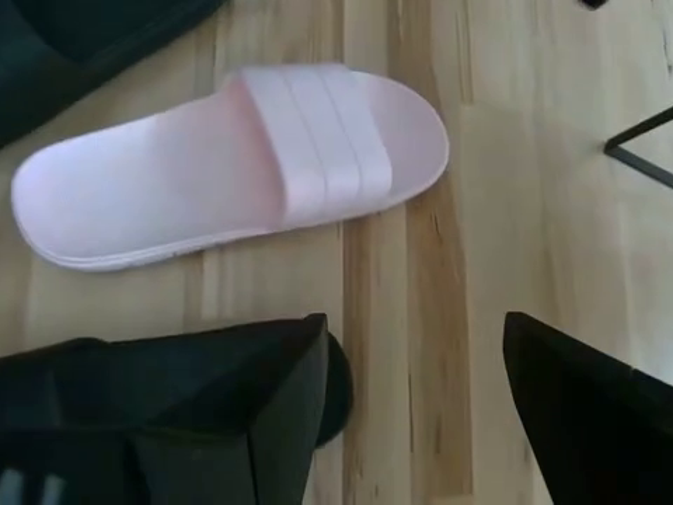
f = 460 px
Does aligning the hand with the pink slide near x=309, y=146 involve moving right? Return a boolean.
false

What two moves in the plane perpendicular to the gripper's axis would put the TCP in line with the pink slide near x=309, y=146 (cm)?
4.9 centimetres left / 2.2 centimetres up

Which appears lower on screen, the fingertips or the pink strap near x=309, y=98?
the fingertips

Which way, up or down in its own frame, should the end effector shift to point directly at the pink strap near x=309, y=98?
up

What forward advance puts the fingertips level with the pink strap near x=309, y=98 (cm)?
17.9 centimetres

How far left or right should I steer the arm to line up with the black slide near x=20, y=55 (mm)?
193 millimetres left

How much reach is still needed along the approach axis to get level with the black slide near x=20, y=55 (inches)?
6.0 inches

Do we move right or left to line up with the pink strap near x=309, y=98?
left

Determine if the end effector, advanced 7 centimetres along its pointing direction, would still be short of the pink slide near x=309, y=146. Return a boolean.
true

